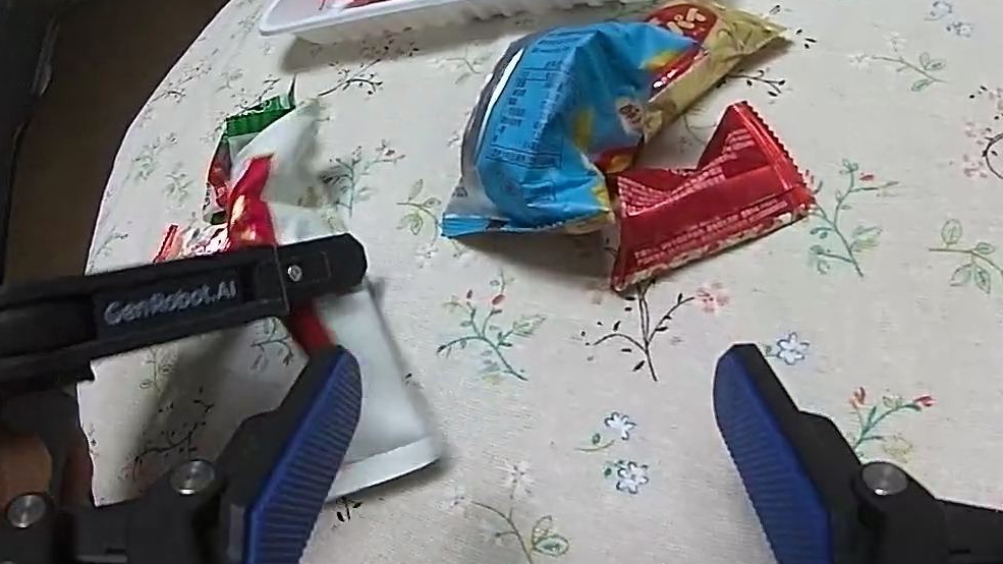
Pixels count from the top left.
viewer distance to the blue packet at pixel (557, 117): 0.186m
the blue packet at pixel (557, 117) length estimate: 0.075m
the blue packet at pixel (557, 117) aperture needed: 0.053m
